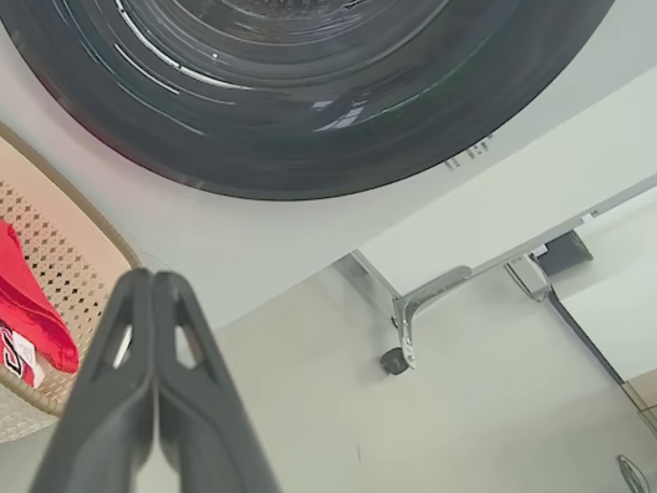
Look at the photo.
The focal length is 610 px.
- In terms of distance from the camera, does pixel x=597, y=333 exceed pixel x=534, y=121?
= yes
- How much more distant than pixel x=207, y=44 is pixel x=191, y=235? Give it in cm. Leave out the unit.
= 10.2
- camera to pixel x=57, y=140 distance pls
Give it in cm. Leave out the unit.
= 54.7
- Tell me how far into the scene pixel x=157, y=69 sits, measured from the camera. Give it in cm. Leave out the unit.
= 50.4
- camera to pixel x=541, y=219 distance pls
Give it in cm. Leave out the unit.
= 141.7
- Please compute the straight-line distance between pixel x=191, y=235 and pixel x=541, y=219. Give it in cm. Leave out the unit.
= 97.1
